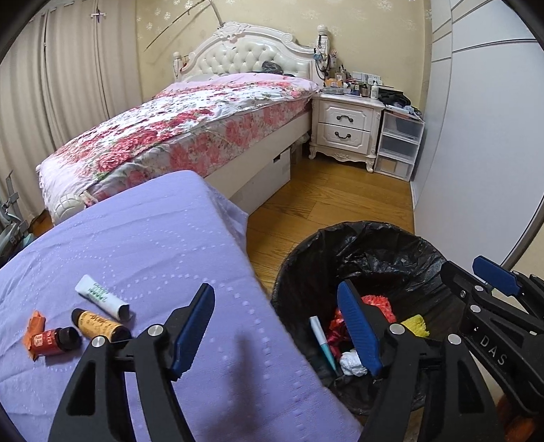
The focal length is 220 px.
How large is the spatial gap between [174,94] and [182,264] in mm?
2196

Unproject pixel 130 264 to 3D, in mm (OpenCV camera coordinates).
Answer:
(-141, 41, 178)

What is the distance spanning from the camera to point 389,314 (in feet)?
0.740

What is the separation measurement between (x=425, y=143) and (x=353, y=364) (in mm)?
1558

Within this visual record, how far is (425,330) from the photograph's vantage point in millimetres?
217

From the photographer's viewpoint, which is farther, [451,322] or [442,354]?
[451,322]

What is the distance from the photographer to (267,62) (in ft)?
5.286

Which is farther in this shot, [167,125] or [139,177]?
[167,125]

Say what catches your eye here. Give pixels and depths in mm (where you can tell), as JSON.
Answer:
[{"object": "orange tube", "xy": [99, 326]}, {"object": "purple-covered table", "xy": [138, 241], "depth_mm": 202}, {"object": "red bottle", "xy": [50, 341]}, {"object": "white nightstand", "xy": [346, 125], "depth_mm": 1423}, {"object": "orange wrapper", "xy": [35, 320]}, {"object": "floral cover", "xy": [188, 135], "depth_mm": 625}]

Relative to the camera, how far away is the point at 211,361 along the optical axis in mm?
114

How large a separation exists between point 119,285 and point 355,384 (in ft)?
0.983

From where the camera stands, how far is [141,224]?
0.733ft

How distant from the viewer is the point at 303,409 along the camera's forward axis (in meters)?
0.089

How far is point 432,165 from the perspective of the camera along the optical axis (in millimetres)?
927

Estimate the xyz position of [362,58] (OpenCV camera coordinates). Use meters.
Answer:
(0.768, -1.419, 1.347)

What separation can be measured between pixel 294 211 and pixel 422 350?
3.904 feet

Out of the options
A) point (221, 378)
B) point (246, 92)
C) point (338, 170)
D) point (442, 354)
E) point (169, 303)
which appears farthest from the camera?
point (338, 170)

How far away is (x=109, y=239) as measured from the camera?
8.22 inches
